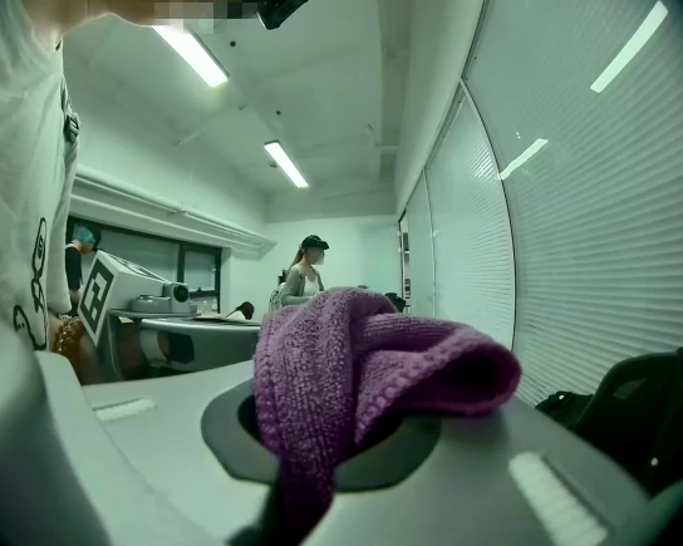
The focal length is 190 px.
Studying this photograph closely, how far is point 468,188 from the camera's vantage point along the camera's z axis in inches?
39.91

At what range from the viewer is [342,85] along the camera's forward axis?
62.97 inches

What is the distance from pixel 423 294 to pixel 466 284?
3.327 ft

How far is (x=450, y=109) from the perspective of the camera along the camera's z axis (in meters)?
0.96

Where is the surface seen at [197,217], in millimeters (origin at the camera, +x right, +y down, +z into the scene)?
(-1909, -705, 2051)

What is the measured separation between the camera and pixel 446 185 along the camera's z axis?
134.7 cm

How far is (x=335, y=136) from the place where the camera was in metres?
2.50

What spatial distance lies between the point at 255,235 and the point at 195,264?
1.23 metres

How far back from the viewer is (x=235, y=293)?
3.48 metres

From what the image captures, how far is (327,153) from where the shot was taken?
2.84 m

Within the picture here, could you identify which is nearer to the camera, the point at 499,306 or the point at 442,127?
the point at 499,306

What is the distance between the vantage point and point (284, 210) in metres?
4.08

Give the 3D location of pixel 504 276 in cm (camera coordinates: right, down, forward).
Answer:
(78.8, 3.4, 76.9)

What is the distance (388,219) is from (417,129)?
2112 mm

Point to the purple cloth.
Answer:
(365,368)

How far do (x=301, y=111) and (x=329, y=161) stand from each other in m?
1.24

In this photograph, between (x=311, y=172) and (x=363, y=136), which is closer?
(x=363, y=136)

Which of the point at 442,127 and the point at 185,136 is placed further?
the point at 185,136
